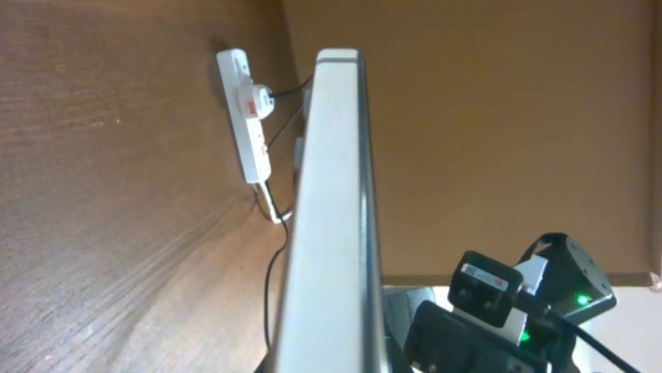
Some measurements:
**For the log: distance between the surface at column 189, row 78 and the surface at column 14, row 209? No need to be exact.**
around 279 mm

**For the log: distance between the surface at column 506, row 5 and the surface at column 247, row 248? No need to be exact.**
around 724 mm

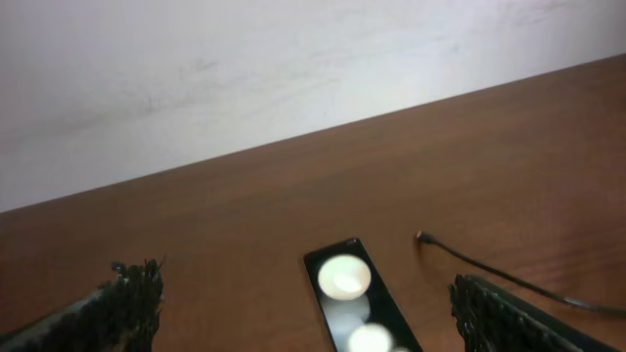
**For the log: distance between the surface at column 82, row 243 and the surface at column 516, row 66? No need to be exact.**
around 847 mm

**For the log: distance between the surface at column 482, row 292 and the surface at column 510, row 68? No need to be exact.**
around 709 mm

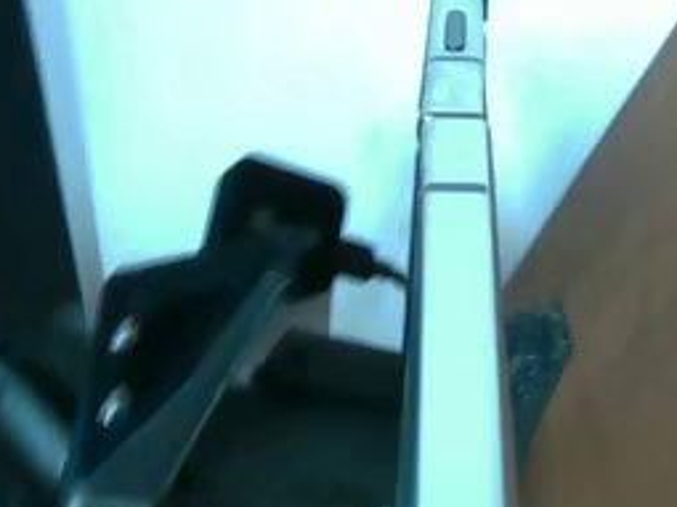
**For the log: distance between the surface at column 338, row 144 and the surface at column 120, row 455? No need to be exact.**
around 430 mm

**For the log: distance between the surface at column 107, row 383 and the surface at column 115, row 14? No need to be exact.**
around 331 mm

